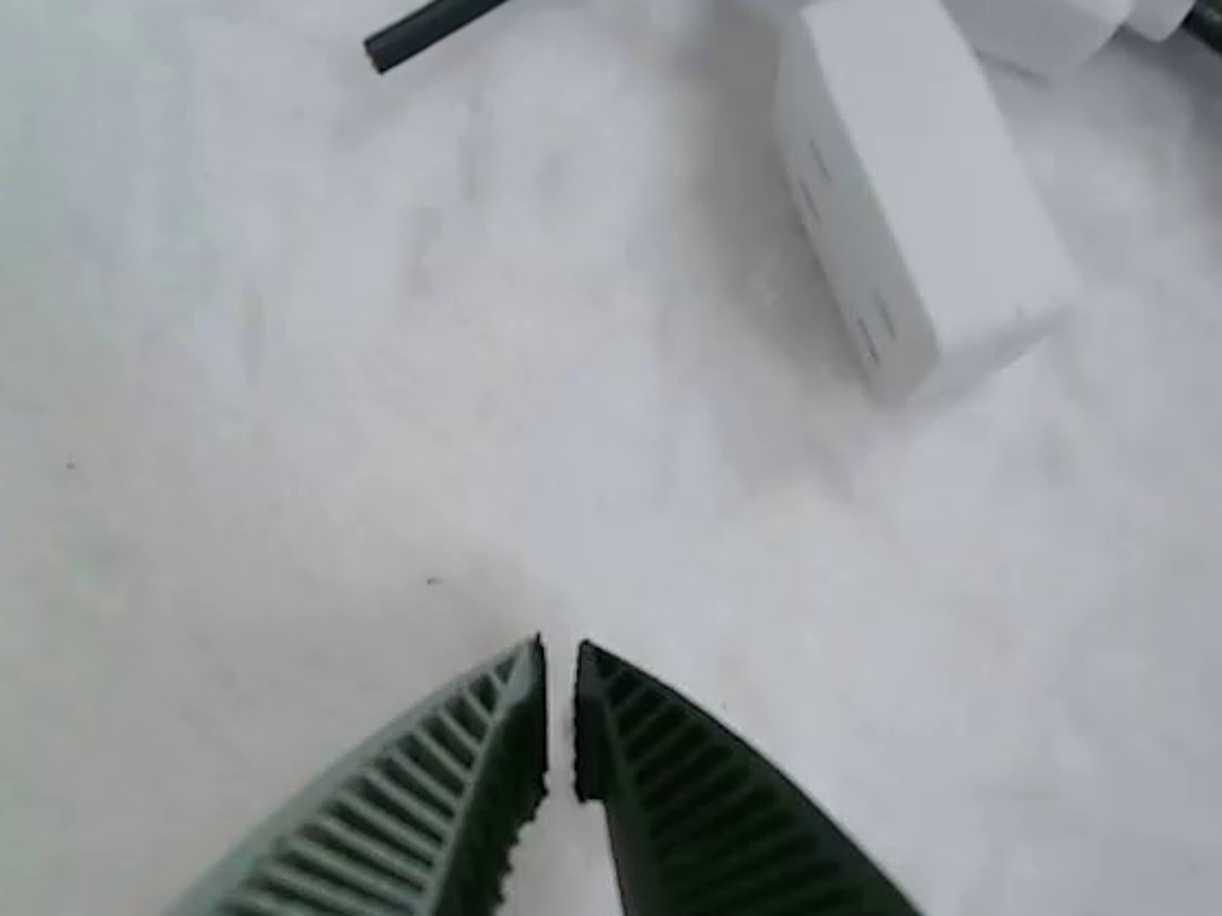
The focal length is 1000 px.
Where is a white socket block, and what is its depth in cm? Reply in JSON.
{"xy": [925, 183], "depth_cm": 13.7}
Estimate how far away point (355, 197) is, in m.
0.163
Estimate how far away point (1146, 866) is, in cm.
14.9
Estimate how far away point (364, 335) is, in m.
0.162
